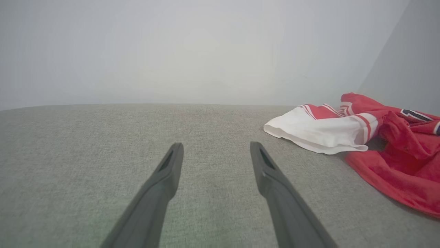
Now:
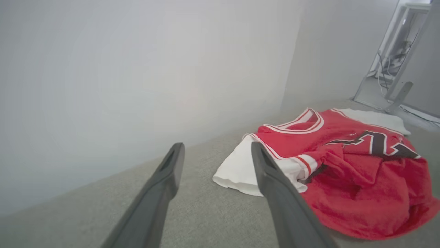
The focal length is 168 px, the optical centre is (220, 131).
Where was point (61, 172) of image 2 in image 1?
[145, 92]
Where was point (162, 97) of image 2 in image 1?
[241, 53]
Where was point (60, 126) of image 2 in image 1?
[158, 52]
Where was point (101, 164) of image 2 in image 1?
[174, 98]
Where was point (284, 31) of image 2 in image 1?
[380, 20]
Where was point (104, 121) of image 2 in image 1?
[190, 60]
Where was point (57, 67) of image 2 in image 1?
[174, 0]
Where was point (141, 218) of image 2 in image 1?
on the gripper
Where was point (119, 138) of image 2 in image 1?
[195, 80]
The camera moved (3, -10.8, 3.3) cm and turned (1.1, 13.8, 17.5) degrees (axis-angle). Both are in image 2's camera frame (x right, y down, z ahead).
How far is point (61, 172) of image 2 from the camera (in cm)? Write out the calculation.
In image 1: (145, 92)
Lens distortion: too large to triangulate
Depth ≈ 36.2 cm
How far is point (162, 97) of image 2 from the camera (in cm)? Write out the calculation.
In image 1: (241, 53)
Lens distortion: small
With the camera's turn undone = (241, 53) rotated by (-1.1, -13.8, -17.5) degrees = (177, 59)
Shift in y = 59 − 97 = -38 px
Pixels from centre = 59 − 131 = -72 px
Depth = (focal length × move down − pixels from centre × move ahead) / shift = (168 × (-10.8) − (-72) × 3.3) / (-38) = (-1814.4 − (-237.6)) / (-38) = -1576.8 / (-38) = 41.5 cm
